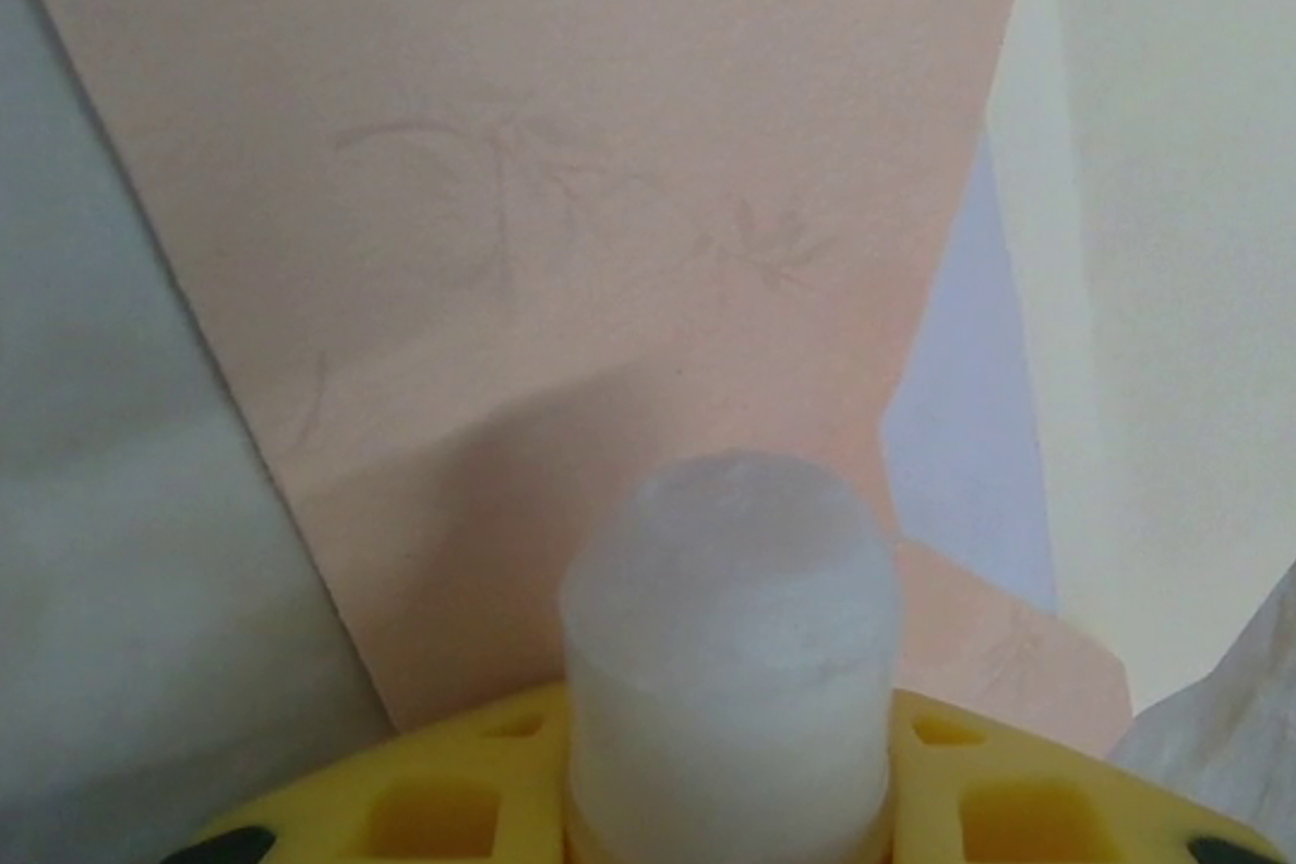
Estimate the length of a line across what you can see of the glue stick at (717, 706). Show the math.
Real span: about 2.0 cm
Edge pixels: (572, 706), (889, 706)
Span in the image = 889 - 572 = 317 px
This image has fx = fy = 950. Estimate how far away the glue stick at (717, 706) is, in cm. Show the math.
Distance from the camera = focal length * real span / span in the image = 950 * 2.0 / 317 = 6.0 cm
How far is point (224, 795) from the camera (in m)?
0.077
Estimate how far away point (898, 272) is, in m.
0.115
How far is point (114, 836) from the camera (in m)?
0.072
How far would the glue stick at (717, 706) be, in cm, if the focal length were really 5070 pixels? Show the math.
Distance from the camera = focal length * real span / span in the image = 5070 * 2.0 / 317 = 32.0 cm
